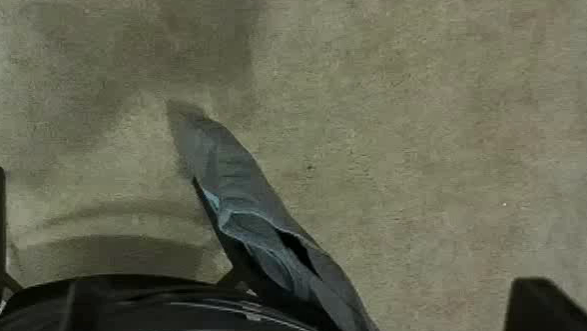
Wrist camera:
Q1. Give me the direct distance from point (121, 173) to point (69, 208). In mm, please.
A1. 123

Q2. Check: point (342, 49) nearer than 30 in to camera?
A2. No.

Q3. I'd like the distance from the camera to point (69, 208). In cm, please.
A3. 138.8

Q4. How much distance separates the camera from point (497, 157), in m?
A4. 1.707

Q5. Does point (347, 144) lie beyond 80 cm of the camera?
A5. Yes.

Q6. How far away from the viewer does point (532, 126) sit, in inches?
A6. 67.6

